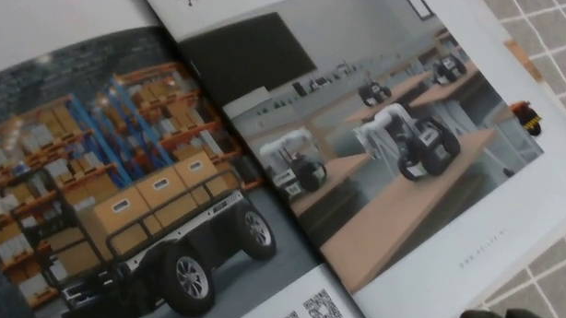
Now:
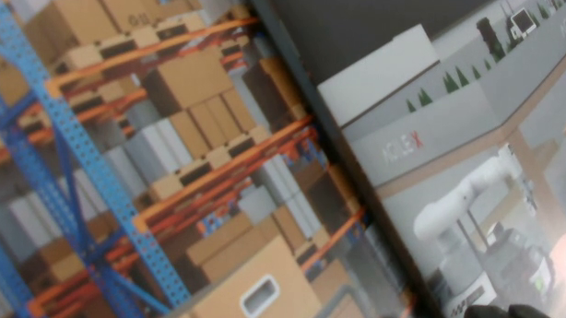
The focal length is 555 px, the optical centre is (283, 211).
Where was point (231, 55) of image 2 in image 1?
[191, 102]
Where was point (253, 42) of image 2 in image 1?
[201, 98]
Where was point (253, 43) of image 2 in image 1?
[201, 99]
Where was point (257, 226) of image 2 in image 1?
[196, 147]
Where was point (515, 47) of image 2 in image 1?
[314, 91]
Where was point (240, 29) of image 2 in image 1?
[195, 94]
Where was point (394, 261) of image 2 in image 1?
[248, 162]
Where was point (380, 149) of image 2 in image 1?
[244, 127]
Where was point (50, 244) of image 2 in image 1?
[136, 146]
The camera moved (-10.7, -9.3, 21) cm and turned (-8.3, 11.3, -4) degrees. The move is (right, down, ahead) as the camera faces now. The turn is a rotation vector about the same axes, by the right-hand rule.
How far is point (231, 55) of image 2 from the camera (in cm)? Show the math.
Match in image 1: (191, 102)
Lens distortion: small
With the camera's turn undone = (191, 102) rotated by (8.3, -11.3, 4) degrees = (78, -4)
Disparity in x = 78 - 231 = -153 px
Pixels from centre = 78 - 283 = -205 px
Depth = (focal length * move right - pixels from centre * move ahead) / disparity = (555 * (-10.7) - (-205) * 21) / (-153) = (-5938.5 - (-4305)) / (-153) = -1633.5 / (-153) = 10.7 cm
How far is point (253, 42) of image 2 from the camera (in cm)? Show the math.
Match in image 1: (201, 98)
Lens distortion: small
With the camera's turn undone = (201, 98) rotated by (8.3, -11.3, 4) degrees = (90, -7)
Disparity in x = 90 - 253 = -163 px
Pixels from centre = 90 - 283 = -193 px
Depth = (focal length * move right - pixels from centre * move ahead) / disparity = (555 * (-10.7) - (-193) * 21) / (-163) = (-5938.5 - (-4053)) / (-163) = -1885.5 / (-163) = 11.6 cm
